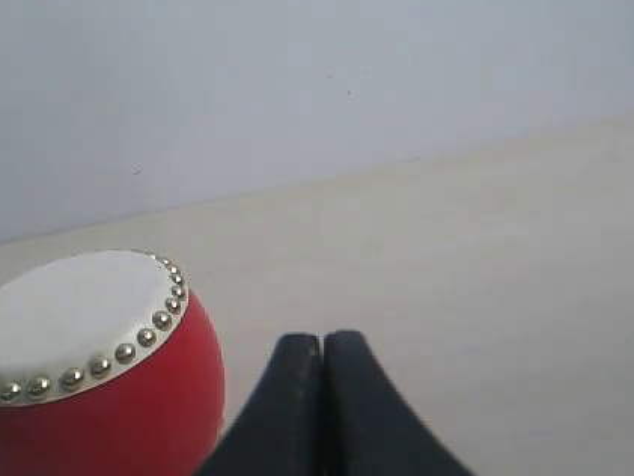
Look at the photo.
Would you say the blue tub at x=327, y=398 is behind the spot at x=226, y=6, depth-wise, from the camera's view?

not in the image

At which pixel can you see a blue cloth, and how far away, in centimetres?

no blue cloth in this image

